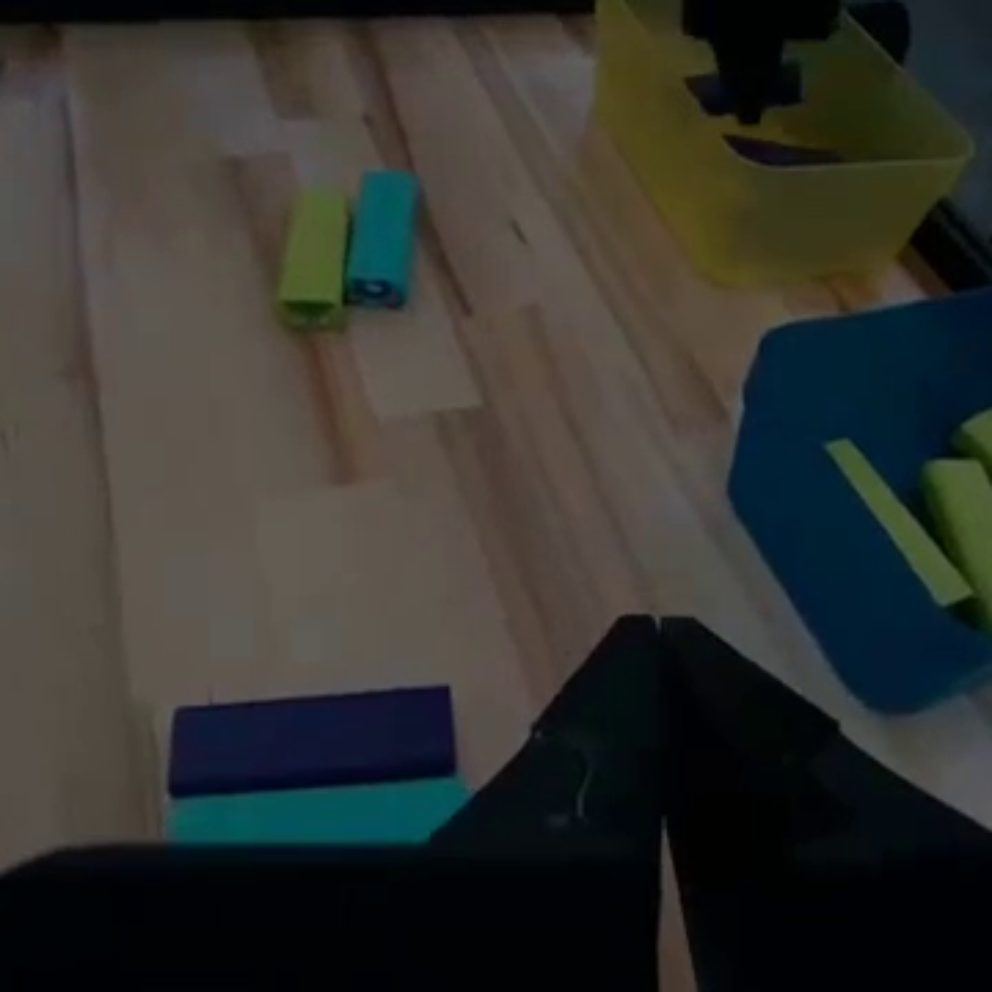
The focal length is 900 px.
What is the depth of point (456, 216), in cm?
41.8
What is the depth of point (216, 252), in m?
0.378
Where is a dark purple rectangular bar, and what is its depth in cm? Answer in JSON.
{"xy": [356, 739], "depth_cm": 24.9}
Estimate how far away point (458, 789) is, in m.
0.247
